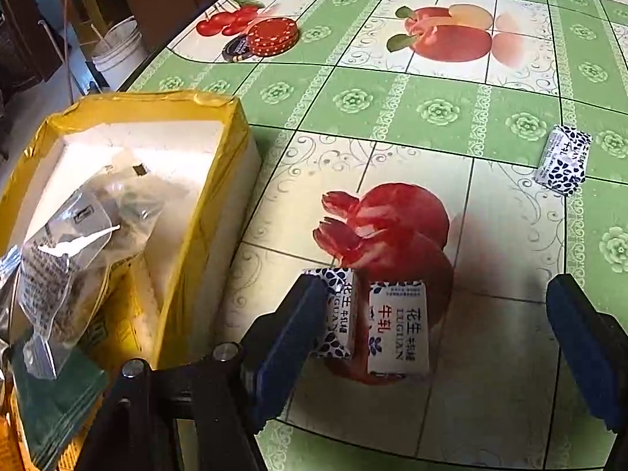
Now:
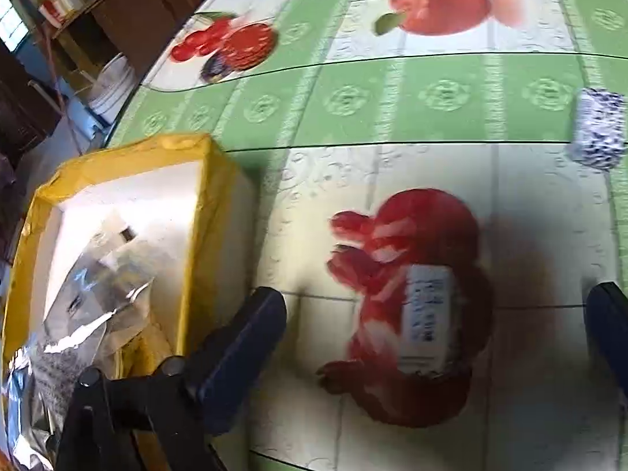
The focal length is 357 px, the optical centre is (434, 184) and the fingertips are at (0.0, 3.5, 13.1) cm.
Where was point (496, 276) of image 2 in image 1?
[458, 264]
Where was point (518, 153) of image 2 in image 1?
[491, 169]
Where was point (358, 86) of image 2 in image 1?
[365, 90]
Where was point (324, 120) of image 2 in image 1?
[330, 114]
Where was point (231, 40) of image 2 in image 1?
[256, 27]
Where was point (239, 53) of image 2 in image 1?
[262, 40]
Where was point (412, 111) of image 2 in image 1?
[408, 119]
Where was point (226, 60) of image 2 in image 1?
[249, 44]
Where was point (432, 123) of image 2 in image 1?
[423, 133]
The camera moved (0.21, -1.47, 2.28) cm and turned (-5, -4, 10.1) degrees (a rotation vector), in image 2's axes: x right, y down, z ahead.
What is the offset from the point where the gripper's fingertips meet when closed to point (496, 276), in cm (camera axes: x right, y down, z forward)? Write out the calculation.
In image 1: (458, 264)
Lens distortion: small
With the camera's turn undone = (458, 264) rotated by (5, 4, -10.1) degrees = (493, 225)
Shift in y = 225 - 276 = -51 px
Pixels from centre = 225 - 184 = 41 px
Depth = (focal length * move down - pixels from centre * move ahead) / shift = (357 * (-1.47) - 41 * 2.28) / (-51) = (-524.79 - 93.48) / (-51) = -618.27 / (-51) = 12.1 cm
Right of the camera = (x - centre x) * depth / focal length = (496 - 434) * 12.1 / 357 = 2.1 cm
Down from the camera = (y - centre y) * depth / focal length = (276 - 184) * 12.1 / 357 = 3.1 cm
Offset = (right, down, depth) - fingertips = (2.1, 3.1, 12.1) - (0.0, 3.5, 13.1) = (2.1, -0.4, -1.0) cm
If I closed now, would that point be between the fingertips? maybe
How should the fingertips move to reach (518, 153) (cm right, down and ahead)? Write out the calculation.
In image 1: (491, 169)
Lens distortion: small
With the camera's turn undone = (491, 169) rotated by (5, 4, -10.1) degrees = (511, 125)
Shift in y = 125 - 153 = -28 px
Pixels from centre = 125 - 184 = -59 px
Depth = (focal length * move down - pixels from centre * move ahead) / shift = (357 * (-1.47) - (-59) * 2.28) / (-28) = (-524.79 - (-134.52)) / (-28) = -390.27 / (-28) = 13.9 cm
Right of the camera = (x - centre x) * depth / focal length = (518 - 434) * 13.9 / 357 = 3.3 cm
Down from the camera = (y - centre y) * depth / focal length = (153 - 184) * 13.9 / 357 = -1.2 cm
Offset = (right, down, depth) - fingertips = (3.3, -1.2, 13.9) - (0.0, 3.5, 13.1) = (3.3, -4.7, 0.8) cm
If I closed now, would that point be between the fingertips? no
